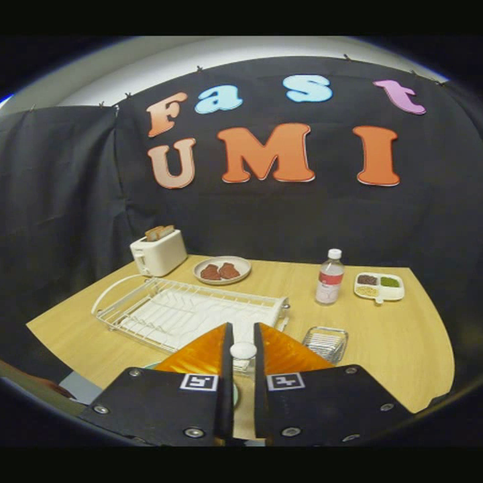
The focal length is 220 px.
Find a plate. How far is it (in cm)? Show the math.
Pixel: (241, 263)
Edges: (193, 270), (250, 270)
Span in the image = 250 − 193 = 57 px
Actual span ≈ 20.6 cm
Distance from the camera = focal length × actual span ÷ span in the image = 220 × 20.6 ÷ 57 = 79.5 cm
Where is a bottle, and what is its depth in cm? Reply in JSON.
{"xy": [330, 277], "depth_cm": 49.2}
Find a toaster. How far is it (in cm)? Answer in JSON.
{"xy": [157, 255], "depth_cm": 73.9}
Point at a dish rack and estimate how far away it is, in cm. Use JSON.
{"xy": [169, 310], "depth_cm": 57.5}
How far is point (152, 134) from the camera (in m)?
0.845
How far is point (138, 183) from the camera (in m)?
1.006
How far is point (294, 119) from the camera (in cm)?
61.0
